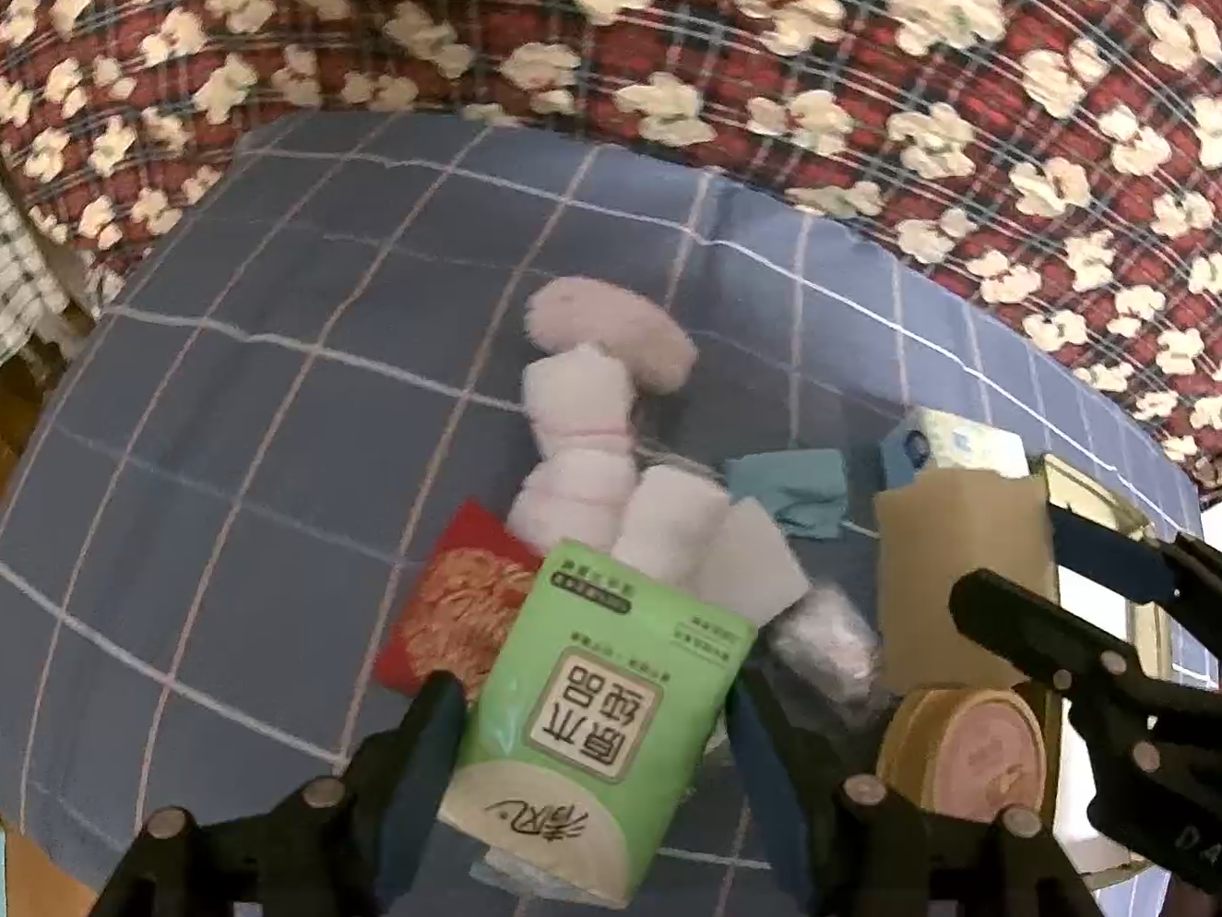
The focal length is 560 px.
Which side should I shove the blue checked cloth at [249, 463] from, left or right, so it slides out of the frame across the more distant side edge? left
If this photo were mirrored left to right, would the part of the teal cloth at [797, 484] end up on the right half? no
